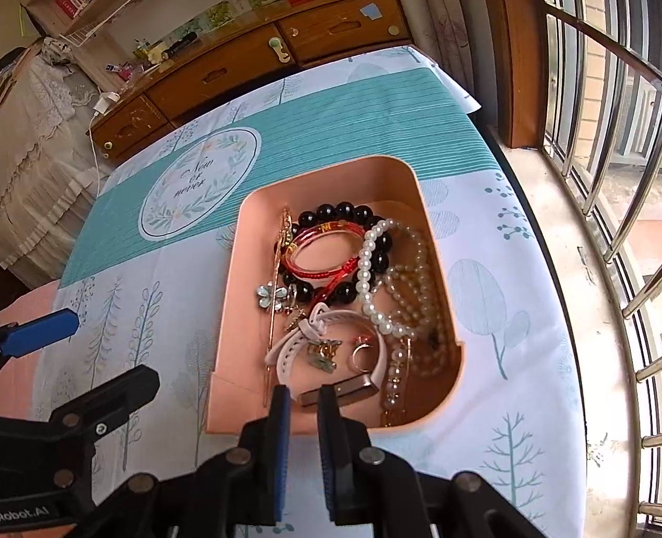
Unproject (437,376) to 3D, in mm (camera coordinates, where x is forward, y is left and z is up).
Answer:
(163, -60, -58)

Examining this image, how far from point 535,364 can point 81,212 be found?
1618 millimetres

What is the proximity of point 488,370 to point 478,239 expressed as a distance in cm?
9.1

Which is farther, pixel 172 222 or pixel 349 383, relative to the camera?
pixel 172 222

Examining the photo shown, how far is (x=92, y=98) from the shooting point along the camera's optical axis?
0.955 metres

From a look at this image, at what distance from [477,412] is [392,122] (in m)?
0.279

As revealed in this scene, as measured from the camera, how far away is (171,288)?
11.21 inches

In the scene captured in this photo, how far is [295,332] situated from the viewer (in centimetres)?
19.2

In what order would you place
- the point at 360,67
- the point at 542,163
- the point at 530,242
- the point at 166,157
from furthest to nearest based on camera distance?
the point at 542,163
the point at 166,157
the point at 360,67
the point at 530,242

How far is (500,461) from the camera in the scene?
0.130m

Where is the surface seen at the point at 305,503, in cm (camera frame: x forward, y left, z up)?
(14.9, 1.3, -13.7)

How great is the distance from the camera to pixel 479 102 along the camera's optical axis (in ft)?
2.612

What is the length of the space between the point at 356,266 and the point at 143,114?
1108 millimetres

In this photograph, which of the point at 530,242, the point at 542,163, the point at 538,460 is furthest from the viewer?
the point at 542,163

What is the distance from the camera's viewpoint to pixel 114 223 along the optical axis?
429 mm

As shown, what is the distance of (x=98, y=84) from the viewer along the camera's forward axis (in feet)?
3.085

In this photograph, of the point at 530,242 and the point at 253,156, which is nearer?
the point at 530,242

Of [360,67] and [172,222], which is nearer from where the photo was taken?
[172,222]

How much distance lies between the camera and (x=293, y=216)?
26.1 cm

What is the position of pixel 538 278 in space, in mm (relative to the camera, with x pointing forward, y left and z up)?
(176, -136, -1)

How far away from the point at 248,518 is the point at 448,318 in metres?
0.124

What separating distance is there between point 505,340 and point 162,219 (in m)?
0.387

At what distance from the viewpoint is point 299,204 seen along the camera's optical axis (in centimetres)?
25.0
